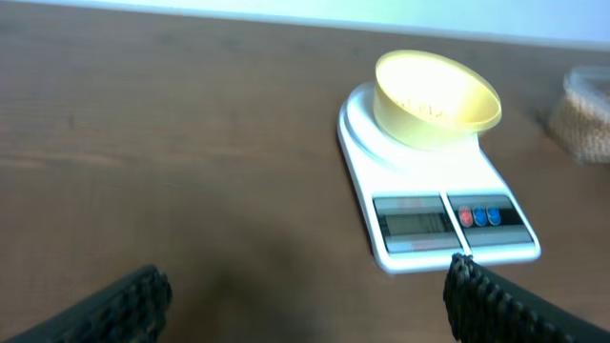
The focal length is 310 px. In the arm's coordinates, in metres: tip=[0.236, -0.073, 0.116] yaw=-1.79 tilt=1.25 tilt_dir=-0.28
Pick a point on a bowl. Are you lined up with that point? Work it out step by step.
Bowl: at (430, 129)
Spot straight below the gripper: below the picture
Offset right in the picture ≈ 0.111 m
Offset up in the picture ≈ 0.161 m
Picture right, in the arm's axes = (cos(yaw), sin(yaw)) = (cos(-1.79), sin(-1.79)) = (-0.217, -0.976)
Picture up, in the arm's axes = (-sin(yaw), cos(yaw)) = (0.976, -0.217)
Move = offset right × picture right + offset up × picture up = 0.111 × (-0.217, -0.976) + 0.161 × (0.976, -0.217) = (0.133, -0.143) m
Target = tip + move = (0.236, -0.073) + (0.133, -0.143) = (0.369, -0.216) m
Length of the move = √(0.133² + (-0.143)²) = 0.195 m
Lined up (within 0.02 m)? 0.195 ≥ 0.02, so no
